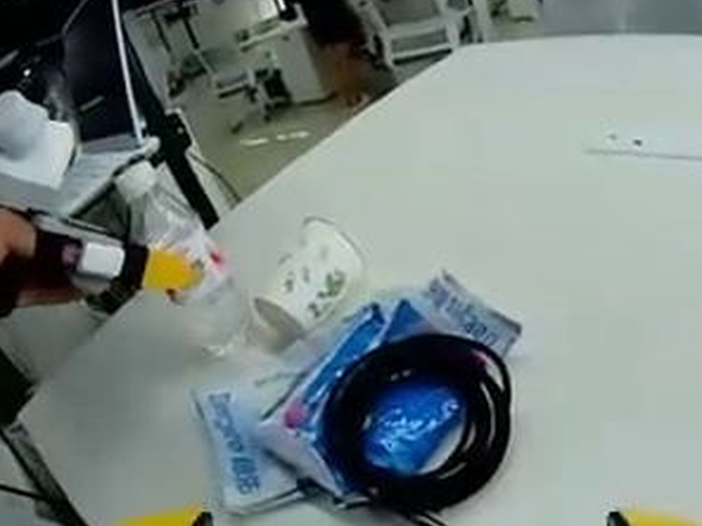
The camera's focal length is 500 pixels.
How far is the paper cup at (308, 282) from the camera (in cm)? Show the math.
Actual size ≈ 5.7 cm
Opposite edges: (280, 263), (341, 304)
Size in the image = sqrt((341 - 280)^2 + (304 - 263)^2) = 73 px
Distance = focal length * actual size / size in the image = 500 * 5.7 / 73 = 39.0 cm
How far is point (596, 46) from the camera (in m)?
0.867
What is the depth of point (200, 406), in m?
0.325
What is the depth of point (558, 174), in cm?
49.4
